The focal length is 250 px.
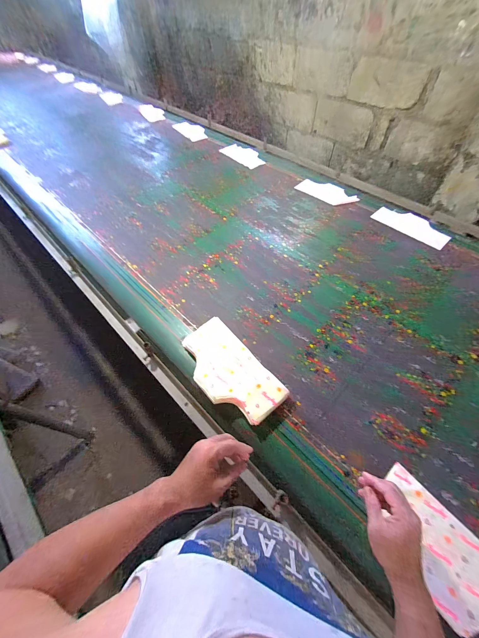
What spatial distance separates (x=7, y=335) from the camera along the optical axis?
1720 mm

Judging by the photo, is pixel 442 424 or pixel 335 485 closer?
pixel 335 485

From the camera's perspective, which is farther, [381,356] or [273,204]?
[273,204]

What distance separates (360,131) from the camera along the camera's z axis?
58.38 inches

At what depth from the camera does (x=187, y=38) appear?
1854mm

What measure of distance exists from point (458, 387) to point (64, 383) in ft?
6.486

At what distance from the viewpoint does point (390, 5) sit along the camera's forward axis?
1.108 metres

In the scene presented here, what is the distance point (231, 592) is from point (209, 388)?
418mm

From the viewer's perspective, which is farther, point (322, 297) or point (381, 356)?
point (322, 297)

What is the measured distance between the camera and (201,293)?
86.8 centimetres

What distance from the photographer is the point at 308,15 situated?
1.324 meters

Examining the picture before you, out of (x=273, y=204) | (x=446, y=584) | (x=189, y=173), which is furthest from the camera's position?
(x=189, y=173)

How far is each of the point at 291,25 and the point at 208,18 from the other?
0.682m

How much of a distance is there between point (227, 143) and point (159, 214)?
0.743m

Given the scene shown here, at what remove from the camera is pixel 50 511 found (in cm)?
119.8

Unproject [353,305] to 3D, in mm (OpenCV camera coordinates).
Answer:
(382, -46, 831)

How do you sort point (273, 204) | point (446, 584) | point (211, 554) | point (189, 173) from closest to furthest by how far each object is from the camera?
point (211, 554) < point (446, 584) < point (273, 204) < point (189, 173)

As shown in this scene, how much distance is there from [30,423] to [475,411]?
1.869 m

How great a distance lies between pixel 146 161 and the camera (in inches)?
54.59

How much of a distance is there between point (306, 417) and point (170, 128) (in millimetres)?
1901

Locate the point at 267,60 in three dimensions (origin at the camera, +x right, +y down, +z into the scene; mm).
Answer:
(178, -1656, 1579)

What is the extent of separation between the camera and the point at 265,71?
1625 mm

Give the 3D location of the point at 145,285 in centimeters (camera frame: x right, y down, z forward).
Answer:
(-34.0, -12.2, 89.5)
